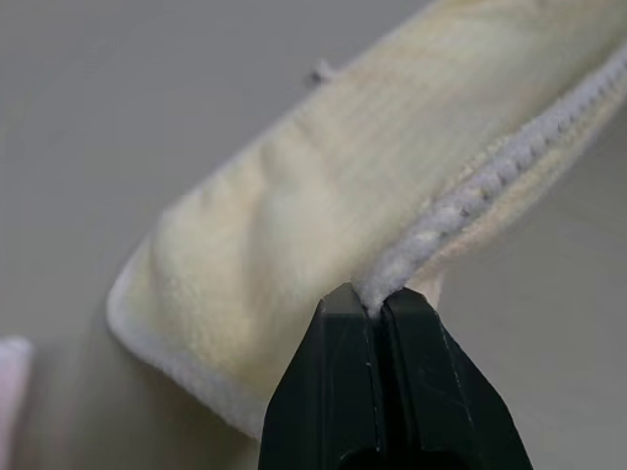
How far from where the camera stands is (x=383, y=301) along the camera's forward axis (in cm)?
8.3

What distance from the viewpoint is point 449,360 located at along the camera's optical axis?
6.8 cm

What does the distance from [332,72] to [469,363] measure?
287mm

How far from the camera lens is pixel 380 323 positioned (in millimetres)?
80

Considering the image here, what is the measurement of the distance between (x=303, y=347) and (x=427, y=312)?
0.021 meters

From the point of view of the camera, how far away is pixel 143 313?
20.0cm

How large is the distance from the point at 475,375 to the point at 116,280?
0.634 ft

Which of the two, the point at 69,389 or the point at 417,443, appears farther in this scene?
the point at 69,389

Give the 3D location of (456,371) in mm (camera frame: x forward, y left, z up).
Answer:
(67, -20, -19)

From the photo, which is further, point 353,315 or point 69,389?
point 69,389

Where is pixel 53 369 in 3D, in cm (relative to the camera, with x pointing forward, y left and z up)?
(19.8, 10.7, -5.5)

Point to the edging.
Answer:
(507,173)

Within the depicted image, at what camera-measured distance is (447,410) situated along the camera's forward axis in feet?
0.201

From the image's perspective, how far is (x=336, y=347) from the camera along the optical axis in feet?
0.231

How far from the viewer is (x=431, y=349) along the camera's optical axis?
0.070 meters

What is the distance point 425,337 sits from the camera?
0.072 metres
